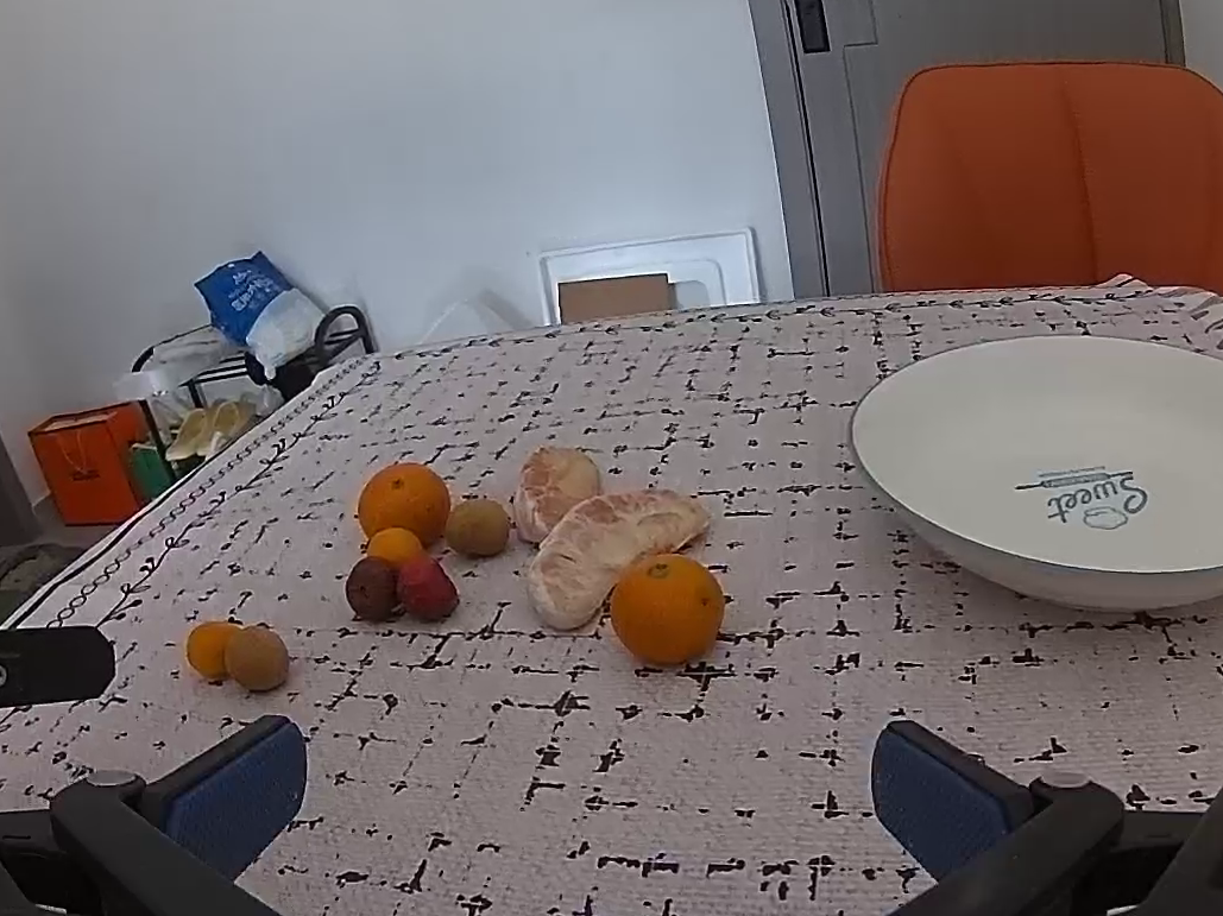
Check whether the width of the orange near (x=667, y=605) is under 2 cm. nope
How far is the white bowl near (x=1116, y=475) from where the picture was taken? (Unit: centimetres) That's 32.9 cm.
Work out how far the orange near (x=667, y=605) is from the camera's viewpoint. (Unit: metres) About 0.287 m from the camera.
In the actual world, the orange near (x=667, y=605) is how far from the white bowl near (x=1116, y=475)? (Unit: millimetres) Around 209 mm, point to point.
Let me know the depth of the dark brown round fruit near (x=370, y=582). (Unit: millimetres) It's about 353 mm away.
